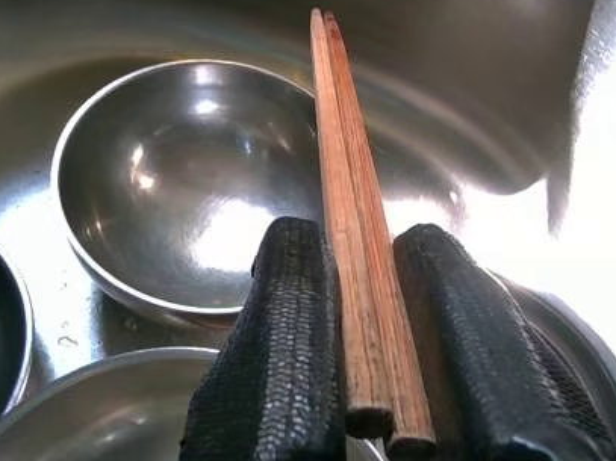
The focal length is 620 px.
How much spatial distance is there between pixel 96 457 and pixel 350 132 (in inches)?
7.50

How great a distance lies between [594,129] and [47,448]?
11.81 inches

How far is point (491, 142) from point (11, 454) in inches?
12.09

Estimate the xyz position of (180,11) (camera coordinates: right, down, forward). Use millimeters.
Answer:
(-81, -141, 386)

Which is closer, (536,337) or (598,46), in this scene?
(536,337)

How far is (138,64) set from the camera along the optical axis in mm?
381

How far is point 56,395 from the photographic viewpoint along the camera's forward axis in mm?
246

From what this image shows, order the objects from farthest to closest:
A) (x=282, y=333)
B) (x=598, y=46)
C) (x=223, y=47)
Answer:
(x=223, y=47)
(x=598, y=46)
(x=282, y=333)

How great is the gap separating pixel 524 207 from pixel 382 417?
0.333 m

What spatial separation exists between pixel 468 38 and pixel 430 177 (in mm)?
88

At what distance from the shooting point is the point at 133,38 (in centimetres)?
38.1

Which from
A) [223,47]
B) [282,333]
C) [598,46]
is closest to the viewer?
[282,333]

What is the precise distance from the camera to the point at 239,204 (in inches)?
12.96

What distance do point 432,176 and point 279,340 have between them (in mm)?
336

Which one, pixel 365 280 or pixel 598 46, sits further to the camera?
pixel 598 46

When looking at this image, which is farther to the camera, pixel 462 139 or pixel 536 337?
pixel 462 139

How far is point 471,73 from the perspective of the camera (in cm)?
37.3

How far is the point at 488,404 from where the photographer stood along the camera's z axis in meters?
0.062

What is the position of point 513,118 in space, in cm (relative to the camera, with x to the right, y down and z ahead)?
(12.6, -6.8, 37.0)

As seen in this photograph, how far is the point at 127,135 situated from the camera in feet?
1.072

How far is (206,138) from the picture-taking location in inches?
13.17

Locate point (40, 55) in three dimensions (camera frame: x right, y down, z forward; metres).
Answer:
(-0.162, -0.106, 0.365)

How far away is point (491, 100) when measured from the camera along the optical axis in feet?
1.229
